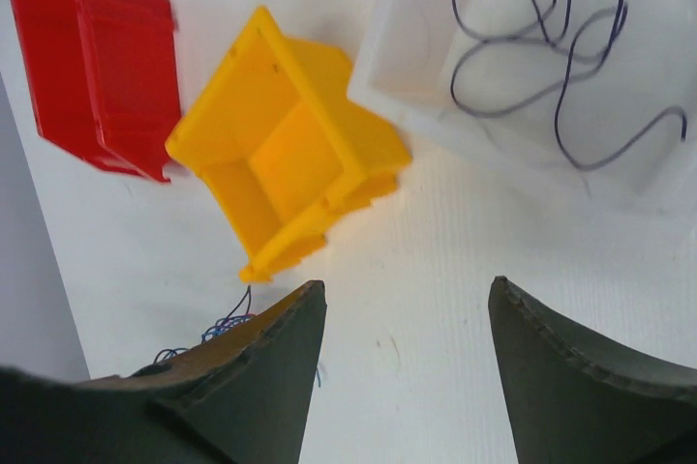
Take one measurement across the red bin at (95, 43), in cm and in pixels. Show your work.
Physical size ≈ 14.0 cm
Edge pixels: (30, 90), (177, 90)
Size in pixels = 177 - 30 = 147 px
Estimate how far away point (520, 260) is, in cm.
27.7
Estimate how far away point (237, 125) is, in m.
0.322
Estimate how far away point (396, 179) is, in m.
0.309
